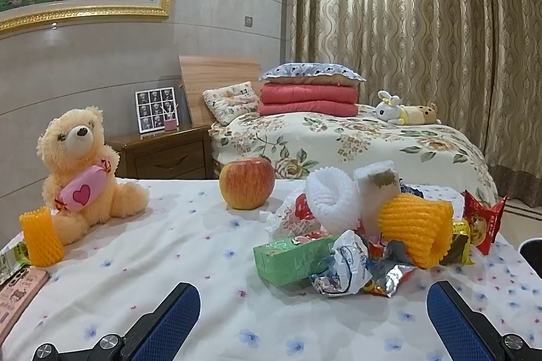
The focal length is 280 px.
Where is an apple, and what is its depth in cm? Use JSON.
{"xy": [246, 182], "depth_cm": 40.5}
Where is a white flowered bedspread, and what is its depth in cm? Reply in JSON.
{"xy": [301, 144], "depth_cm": 124.2}
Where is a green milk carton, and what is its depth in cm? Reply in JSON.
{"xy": [288, 261], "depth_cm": 25.3}
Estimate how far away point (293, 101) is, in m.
1.466
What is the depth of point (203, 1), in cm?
143.6
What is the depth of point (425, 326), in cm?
21.5
